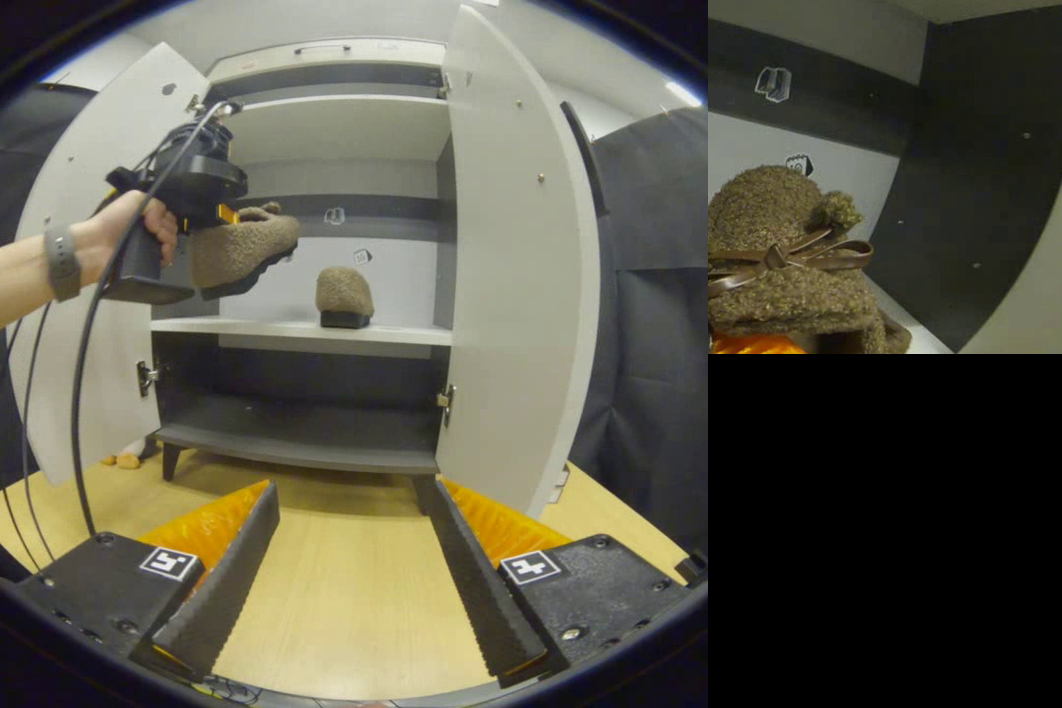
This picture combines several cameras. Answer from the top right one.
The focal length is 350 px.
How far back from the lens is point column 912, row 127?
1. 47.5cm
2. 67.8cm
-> 1. 47.5cm
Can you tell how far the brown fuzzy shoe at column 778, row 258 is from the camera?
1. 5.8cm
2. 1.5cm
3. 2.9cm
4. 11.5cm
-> 4. 11.5cm
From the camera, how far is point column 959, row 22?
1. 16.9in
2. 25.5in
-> 1. 16.9in
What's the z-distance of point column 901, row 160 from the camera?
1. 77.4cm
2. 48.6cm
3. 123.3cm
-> 2. 48.6cm
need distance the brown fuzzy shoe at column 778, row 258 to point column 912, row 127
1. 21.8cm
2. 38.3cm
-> 2. 38.3cm
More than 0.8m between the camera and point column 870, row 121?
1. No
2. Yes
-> 1. No
